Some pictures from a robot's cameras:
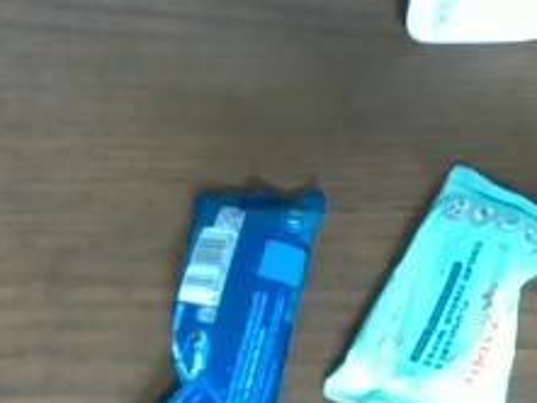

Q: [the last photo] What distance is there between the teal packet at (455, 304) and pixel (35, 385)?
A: ~0.183 m
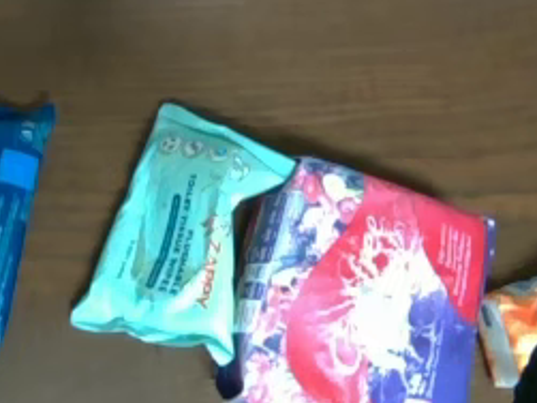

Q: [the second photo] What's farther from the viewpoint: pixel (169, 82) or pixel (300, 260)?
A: pixel (169, 82)
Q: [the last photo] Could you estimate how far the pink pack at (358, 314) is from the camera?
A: ~0.343 m
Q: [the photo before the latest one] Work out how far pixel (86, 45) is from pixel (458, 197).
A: ~0.200 m
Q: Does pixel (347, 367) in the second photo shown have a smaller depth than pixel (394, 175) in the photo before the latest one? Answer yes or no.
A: yes
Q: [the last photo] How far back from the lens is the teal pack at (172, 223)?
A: ~0.349 m
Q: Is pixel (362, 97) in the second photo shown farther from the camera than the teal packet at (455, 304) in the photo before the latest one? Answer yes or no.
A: yes
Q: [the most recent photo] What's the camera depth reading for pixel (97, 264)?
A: ~0.361 m
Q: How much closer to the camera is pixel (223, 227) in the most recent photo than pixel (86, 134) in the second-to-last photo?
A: 0.065 m
